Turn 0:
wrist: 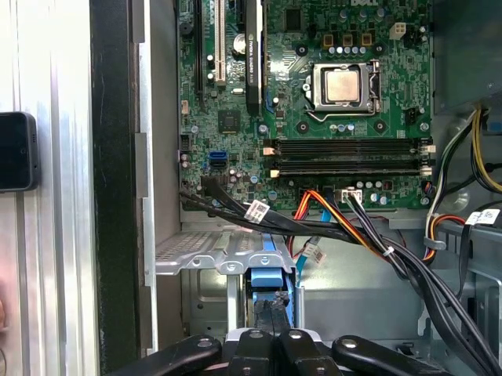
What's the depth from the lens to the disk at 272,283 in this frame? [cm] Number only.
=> 16.1
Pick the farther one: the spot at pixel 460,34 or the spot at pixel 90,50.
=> spot at pixel 460,34
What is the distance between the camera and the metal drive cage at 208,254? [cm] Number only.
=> 17.2
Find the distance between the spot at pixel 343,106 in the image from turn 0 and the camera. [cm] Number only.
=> 29.6
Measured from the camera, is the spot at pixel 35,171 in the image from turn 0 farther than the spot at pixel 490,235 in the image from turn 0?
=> Yes
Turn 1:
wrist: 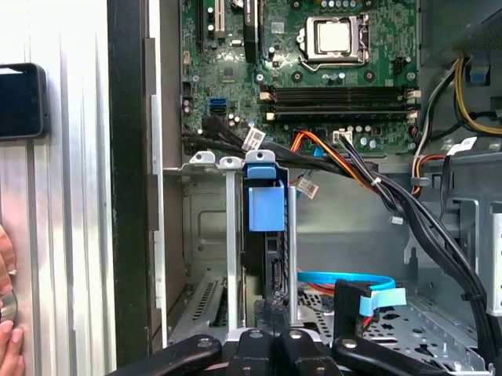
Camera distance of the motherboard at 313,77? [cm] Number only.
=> 31.9
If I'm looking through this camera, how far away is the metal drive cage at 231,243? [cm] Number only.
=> 18.7
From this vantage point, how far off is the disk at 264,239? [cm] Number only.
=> 19.0
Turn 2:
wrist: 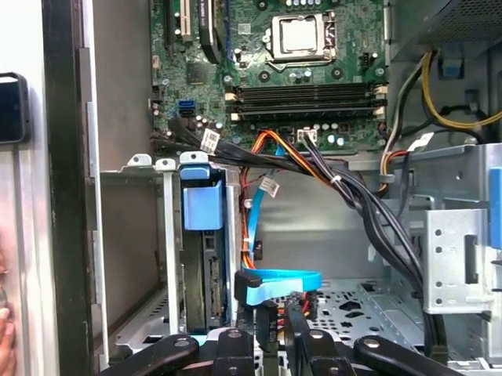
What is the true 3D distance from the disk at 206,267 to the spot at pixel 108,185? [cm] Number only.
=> 10.8
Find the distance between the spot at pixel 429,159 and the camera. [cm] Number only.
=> 23.4
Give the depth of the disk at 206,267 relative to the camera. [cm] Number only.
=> 19.8
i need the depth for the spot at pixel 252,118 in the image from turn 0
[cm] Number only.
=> 30.0
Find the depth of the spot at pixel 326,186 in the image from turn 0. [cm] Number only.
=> 29.2
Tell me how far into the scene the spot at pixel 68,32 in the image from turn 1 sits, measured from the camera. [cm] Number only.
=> 33.6
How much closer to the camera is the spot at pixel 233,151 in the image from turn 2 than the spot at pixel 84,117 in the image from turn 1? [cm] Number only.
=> 7.7
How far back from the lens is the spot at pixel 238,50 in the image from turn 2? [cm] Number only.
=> 31.6
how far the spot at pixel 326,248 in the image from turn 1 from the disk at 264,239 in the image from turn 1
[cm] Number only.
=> 17.3
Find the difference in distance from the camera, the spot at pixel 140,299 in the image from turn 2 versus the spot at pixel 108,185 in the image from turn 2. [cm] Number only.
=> 4.0
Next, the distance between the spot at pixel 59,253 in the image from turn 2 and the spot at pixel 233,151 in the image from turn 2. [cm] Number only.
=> 14.5
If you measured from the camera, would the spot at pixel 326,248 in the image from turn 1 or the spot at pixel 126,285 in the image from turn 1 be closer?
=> spot at pixel 126,285 in the image from turn 1
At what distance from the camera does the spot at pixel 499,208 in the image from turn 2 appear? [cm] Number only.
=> 16.8
